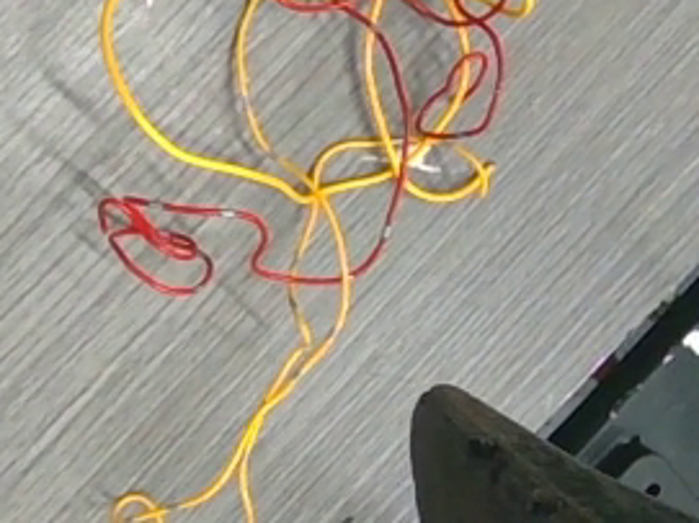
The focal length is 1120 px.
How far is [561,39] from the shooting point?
1.010ft

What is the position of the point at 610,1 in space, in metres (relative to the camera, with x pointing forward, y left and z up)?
(0.311, -0.067, 0.069)

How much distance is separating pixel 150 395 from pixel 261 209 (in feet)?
0.180

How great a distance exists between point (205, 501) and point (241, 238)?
0.074 m

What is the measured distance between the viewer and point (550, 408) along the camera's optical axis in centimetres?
34.8

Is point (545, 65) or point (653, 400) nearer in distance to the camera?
point (545, 65)

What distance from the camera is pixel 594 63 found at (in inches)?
12.42

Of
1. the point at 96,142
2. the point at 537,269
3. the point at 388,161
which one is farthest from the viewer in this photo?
the point at 537,269

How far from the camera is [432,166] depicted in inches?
11.83

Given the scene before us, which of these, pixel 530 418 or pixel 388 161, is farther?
pixel 530 418

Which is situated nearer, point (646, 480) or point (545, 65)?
point (545, 65)

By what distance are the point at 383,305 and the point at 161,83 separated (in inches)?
3.53

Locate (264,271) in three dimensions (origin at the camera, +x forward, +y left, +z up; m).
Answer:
(0.285, 0.022, -0.003)

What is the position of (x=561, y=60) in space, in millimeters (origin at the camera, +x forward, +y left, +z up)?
(310, -54, 53)

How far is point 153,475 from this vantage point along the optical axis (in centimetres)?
28.8

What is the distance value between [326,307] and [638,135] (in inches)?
4.08

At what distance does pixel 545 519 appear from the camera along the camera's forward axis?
101mm

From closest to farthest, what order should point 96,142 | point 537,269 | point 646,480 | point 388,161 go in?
point 96,142, point 388,161, point 537,269, point 646,480

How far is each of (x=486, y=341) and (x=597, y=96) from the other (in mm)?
74

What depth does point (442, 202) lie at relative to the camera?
305 mm

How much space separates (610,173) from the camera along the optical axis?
13.00 inches

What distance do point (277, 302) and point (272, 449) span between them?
43 millimetres

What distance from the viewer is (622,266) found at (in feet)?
1.126
